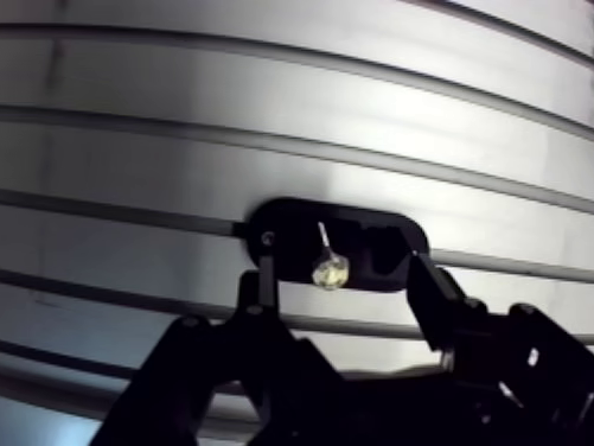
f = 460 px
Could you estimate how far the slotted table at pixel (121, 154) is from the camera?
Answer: 234 mm.
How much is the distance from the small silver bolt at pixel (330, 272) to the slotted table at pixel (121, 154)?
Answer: 129 mm.
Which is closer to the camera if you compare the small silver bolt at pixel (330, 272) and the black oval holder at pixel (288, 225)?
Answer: The small silver bolt.
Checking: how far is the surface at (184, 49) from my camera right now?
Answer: 227 mm.
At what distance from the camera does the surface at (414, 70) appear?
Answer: 244 mm.
